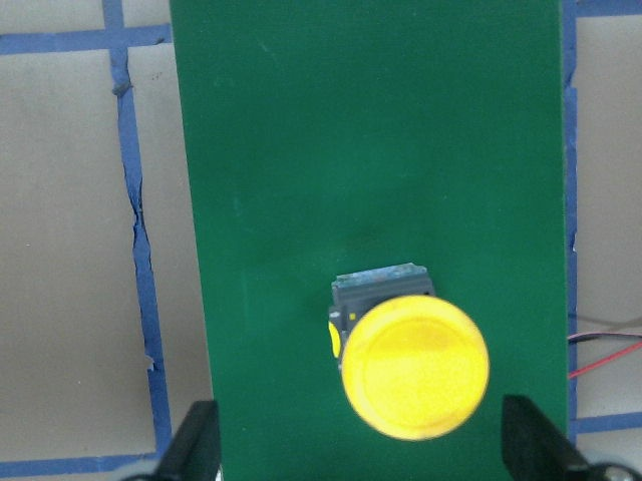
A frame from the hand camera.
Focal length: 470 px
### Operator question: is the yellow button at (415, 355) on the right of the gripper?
yes

